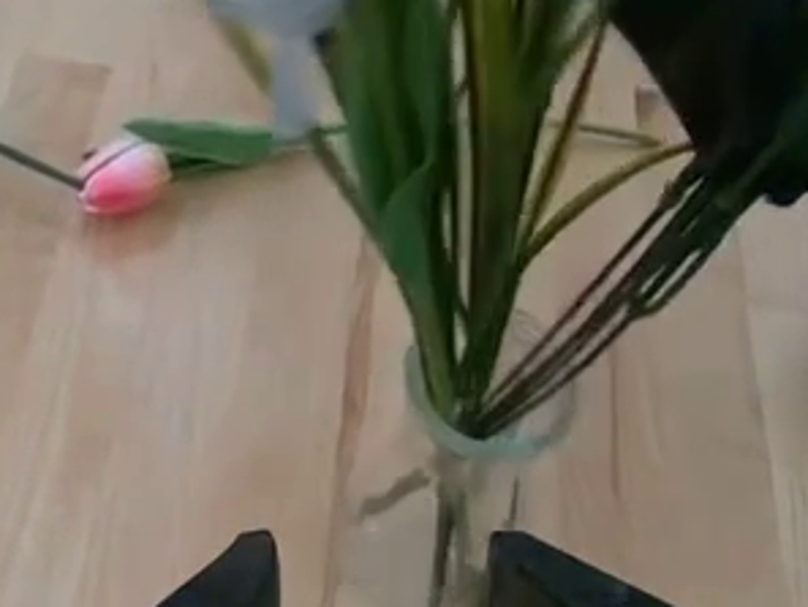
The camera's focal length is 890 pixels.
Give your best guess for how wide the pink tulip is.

0.041 m.

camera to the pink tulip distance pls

0.402 m.

